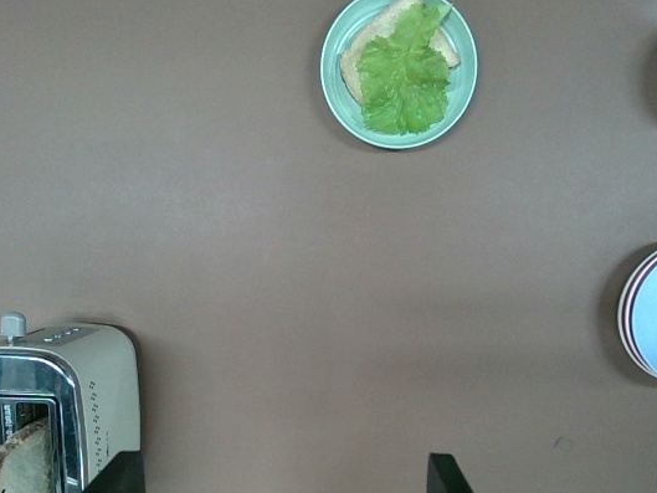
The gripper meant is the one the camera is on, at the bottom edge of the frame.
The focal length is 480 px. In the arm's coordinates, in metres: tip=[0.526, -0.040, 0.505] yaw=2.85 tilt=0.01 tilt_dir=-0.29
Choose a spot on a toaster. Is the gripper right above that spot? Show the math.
Toaster: at (67, 376)
Where the gripper would land: (313, 313)
Gap right in the image ≈ -0.260 m
Gap up in the image ≈ -0.046 m
Image right, in the arm's axes = (cos(yaw), sin(yaw)) = (cos(2.85), sin(2.85)) = (-0.958, 0.287)
Image up, in the arm's axes = (-sin(yaw), cos(yaw)) = (-0.287, -0.958)
Move = gap right × image right + gap up × image up = -0.260 × (-0.958, 0.287) + (-0.046) × (-0.287, -0.958) = (0.262, -0.031) m
New position = tip + move = (0.526, -0.040) + (0.262, -0.031) = (0.788, -0.071) m
Distance to move = √(0.262² + (-0.031)²) = 0.264 m
Lined up (within 0.02 m)? 0.264 ≥ 0.02, so no
